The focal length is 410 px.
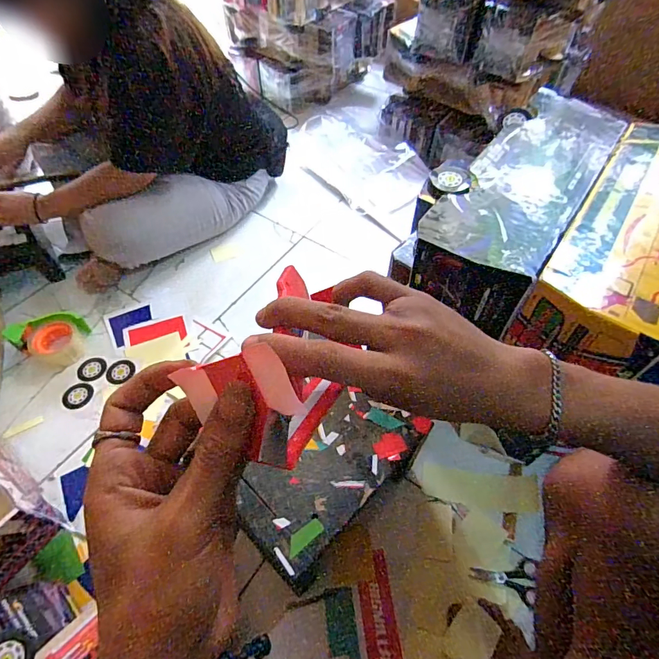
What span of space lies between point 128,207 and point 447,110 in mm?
834

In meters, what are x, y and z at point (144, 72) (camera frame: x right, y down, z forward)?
(-0.353, -0.489, 0.783)

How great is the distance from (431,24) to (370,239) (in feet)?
1.649

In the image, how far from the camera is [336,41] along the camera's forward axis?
1153 mm

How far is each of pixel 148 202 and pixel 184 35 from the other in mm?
326

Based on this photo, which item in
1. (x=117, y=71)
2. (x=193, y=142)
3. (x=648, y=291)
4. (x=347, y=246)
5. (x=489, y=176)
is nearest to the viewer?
(x=648, y=291)

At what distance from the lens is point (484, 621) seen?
60.3 cm

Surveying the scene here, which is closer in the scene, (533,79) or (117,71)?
(117,71)

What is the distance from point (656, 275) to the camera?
0.468 meters

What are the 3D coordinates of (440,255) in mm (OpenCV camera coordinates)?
(140, -93, 519)

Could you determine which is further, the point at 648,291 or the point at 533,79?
the point at 533,79

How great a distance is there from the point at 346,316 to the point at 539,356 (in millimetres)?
131

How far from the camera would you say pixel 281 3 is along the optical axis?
1134mm

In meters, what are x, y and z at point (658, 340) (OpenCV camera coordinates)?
(0.334, 0.011, 0.418)

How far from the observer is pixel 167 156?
87.5 cm

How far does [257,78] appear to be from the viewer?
1.365m

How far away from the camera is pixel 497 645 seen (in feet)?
1.896

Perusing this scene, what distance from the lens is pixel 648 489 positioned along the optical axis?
1.206ft

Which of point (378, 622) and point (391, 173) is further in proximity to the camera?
point (391, 173)

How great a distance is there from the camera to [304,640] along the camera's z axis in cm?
60.8

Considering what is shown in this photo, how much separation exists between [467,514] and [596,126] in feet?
2.155

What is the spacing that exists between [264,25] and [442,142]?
63.9cm

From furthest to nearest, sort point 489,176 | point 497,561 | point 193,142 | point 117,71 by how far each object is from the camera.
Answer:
point 193,142 > point 117,71 > point 497,561 > point 489,176
